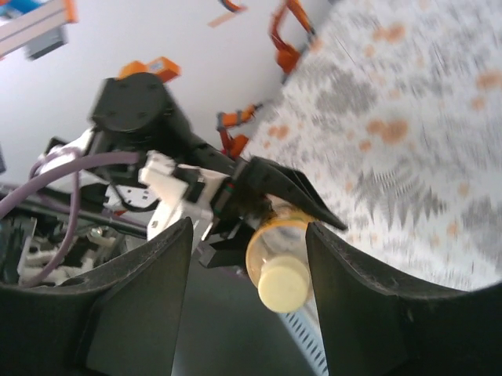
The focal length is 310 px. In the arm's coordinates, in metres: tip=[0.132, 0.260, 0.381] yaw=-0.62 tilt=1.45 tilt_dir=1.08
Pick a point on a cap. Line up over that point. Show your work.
Cap: at (278, 283)
Going straight down, the gripper lands at: (469, 309)
Error right in the picture ≈ -0.019 m
Error up in the picture ≈ -0.018 m, after correcting for the viewing angle (in raw pixels, the point is above the landing spot)
Picture right, in the arm's axes = (cos(yaw), sin(yaw)) = (cos(-0.62), sin(-0.62)) = (0.814, -0.581)
Picture up, in the arm's axes = (-sin(yaw), cos(yaw)) = (0.581, 0.814)
Move = error right · picture right + error up · picture up = -0.019 · (0.814, -0.581) + (-0.018) · (0.581, 0.814) = (-0.026, -0.004) m
New position = tip + move = (0.132, 0.260) + (-0.026, -0.004) = (0.106, 0.256) m
Length of the move = √((-0.026)² + (-0.004)²) = 0.026 m
Already lined up (within 0.02 m)? 0.026 ≥ 0.02, so no
